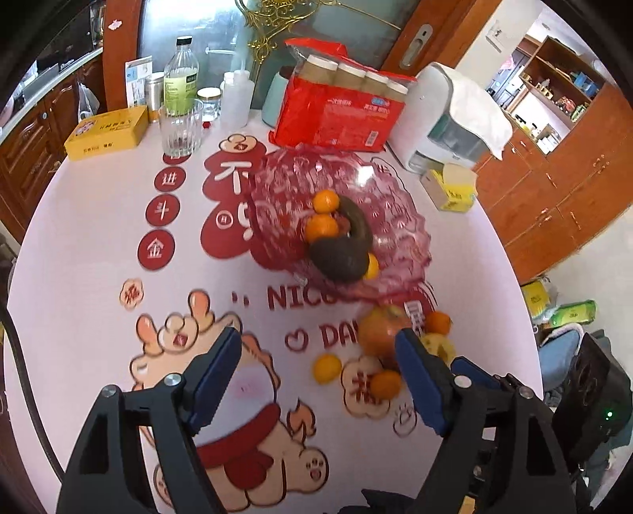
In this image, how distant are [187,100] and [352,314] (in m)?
0.504

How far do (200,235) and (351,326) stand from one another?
0.781 feet

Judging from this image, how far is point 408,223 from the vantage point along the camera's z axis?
373 mm

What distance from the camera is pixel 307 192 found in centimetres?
38.5

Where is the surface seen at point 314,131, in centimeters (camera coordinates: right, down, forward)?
(-0.1, -26.2, 41.6)

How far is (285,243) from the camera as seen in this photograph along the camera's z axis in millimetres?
323

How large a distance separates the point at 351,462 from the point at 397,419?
3.43 inches

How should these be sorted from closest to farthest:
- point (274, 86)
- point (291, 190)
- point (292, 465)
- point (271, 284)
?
point (292, 465) < point (271, 284) < point (291, 190) < point (274, 86)

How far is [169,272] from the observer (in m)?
0.267

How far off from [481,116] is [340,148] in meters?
0.357

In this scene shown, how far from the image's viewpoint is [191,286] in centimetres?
26.9

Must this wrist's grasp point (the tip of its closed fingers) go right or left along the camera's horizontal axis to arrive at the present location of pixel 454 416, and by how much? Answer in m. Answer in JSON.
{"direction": "right", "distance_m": 0.044}

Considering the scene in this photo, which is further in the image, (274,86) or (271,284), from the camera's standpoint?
(274,86)

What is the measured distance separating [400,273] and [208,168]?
350 millimetres

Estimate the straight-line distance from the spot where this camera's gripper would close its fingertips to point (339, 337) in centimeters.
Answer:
18.4

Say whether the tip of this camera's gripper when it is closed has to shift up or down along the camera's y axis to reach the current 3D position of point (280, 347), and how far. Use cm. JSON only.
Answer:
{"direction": "down", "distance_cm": 5.8}

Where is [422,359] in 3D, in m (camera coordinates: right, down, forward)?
(0.043, 0.036, 0.086)

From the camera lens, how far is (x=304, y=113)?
0.373 meters

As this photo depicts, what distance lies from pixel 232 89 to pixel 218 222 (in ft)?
0.914

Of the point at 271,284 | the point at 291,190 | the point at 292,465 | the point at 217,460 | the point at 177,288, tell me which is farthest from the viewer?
the point at 291,190

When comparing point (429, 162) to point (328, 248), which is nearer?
point (328, 248)

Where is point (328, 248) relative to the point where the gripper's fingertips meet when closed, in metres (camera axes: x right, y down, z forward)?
(0.016, -0.058, 0.149)

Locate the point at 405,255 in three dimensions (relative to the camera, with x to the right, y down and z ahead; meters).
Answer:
(0.135, -0.020, 0.347)

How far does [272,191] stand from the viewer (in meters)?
0.328

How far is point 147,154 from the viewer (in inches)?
13.23

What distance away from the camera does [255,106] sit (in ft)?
1.639

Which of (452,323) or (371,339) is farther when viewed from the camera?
(452,323)
